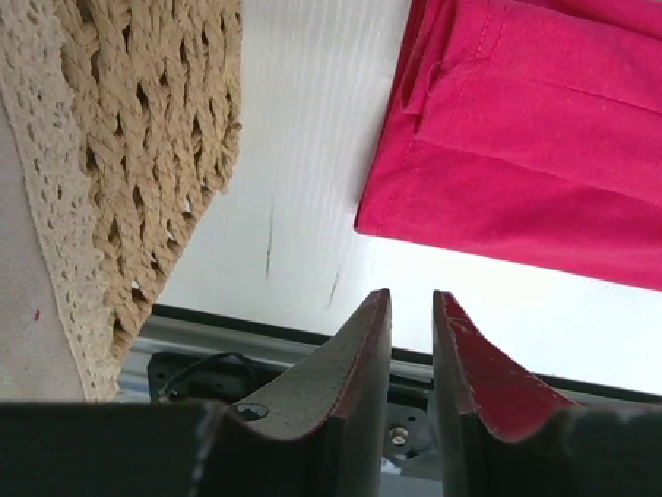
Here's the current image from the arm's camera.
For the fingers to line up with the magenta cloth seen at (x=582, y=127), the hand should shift 0.074 m to the right.
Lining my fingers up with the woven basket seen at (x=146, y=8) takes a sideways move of 0.068 m to the left.
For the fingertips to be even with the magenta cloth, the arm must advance 0.111 m.
